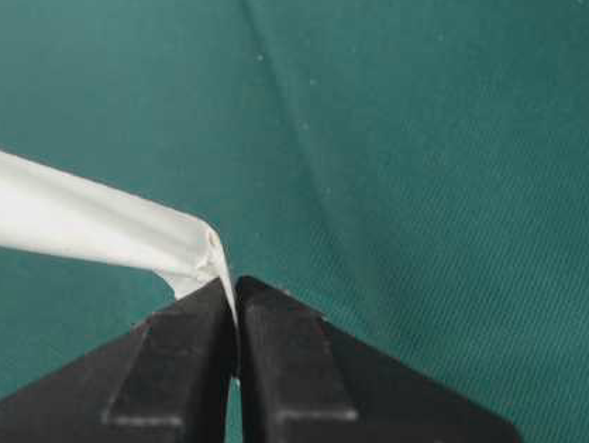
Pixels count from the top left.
[request] Give the depth of the spot at (374, 195) relative to the camera. (in cm)
[reply] 27.8
[request] Compute the depth difference, the spot at (307, 13) minus the spot at (341, 256). (in cm)
[reply] 5.0
[request] I'd like the distance from the camera to the spot at (35, 51). (in cm)
[reply] 31.0
[request] Looking at this photo, what's the depth of the spot at (169, 67)? (in cm)
[reply] 30.7
[request] please estimate depth for the spot at (37, 23)
(in cm)
[reply] 31.7
[request] Give me the depth of the spot at (262, 168). (in cm)
[reply] 28.4
